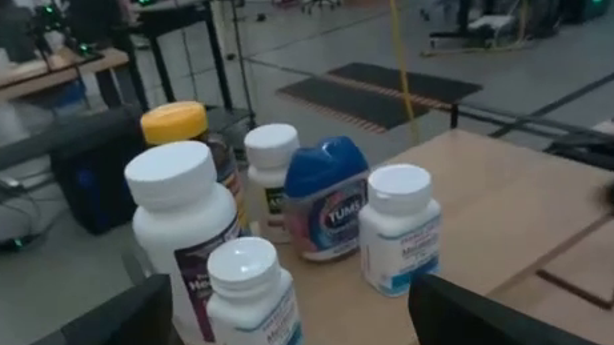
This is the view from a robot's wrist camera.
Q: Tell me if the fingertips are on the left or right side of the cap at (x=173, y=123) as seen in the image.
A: right
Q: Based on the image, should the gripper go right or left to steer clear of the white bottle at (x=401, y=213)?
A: left
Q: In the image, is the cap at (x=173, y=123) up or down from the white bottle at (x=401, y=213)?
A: up
